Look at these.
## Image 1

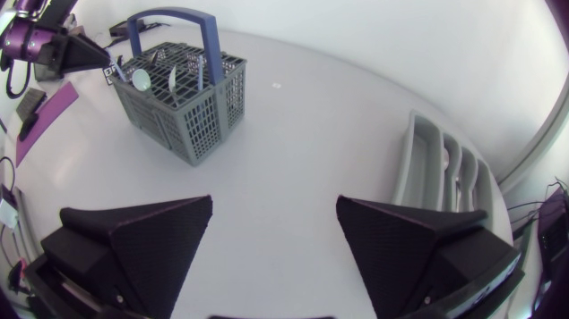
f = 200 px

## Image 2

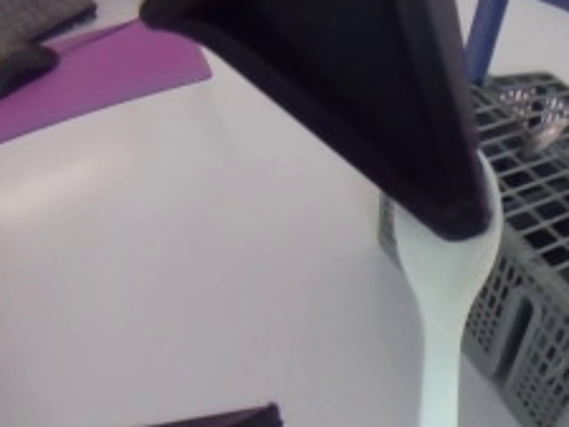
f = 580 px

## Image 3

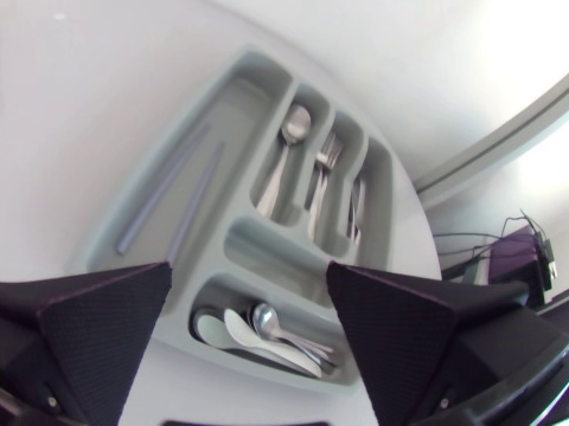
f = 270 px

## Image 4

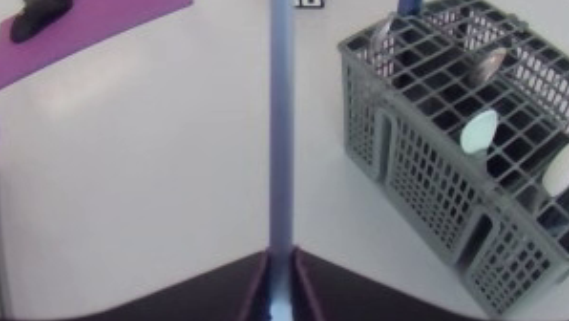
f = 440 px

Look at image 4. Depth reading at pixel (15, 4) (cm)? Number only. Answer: 71.4
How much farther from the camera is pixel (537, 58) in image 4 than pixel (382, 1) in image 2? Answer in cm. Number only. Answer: 20.2
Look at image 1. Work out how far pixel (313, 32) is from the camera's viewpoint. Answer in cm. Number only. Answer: 56.8
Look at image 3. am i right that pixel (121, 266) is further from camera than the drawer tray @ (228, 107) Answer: No
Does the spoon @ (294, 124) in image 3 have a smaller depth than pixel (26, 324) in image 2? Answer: Yes
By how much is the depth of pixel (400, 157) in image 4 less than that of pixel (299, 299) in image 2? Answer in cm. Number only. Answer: 8.9
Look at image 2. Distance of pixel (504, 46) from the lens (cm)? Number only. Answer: 69.6
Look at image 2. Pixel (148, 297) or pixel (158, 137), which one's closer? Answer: pixel (148, 297)
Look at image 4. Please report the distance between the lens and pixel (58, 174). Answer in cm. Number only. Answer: 41.9
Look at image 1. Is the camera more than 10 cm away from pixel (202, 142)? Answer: Yes
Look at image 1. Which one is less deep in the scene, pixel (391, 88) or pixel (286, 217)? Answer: pixel (286, 217)
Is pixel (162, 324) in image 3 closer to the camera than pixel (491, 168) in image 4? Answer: Yes
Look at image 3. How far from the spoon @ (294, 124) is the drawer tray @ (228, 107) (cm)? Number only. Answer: 9.1
